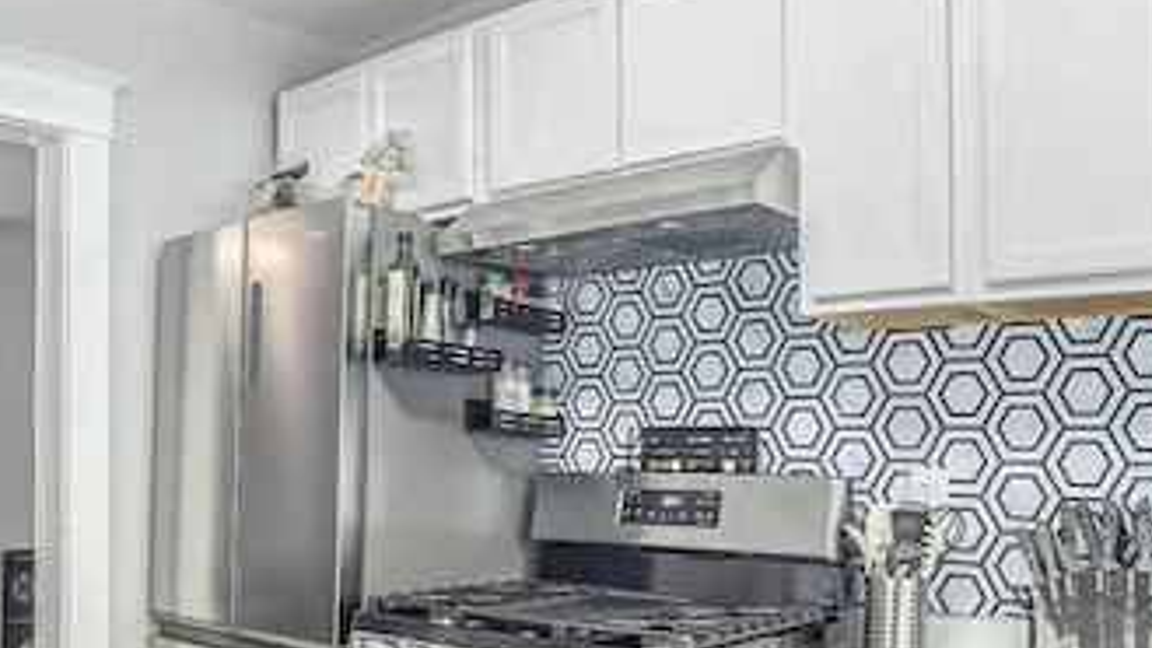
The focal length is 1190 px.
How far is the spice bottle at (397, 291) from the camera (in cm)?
265.8
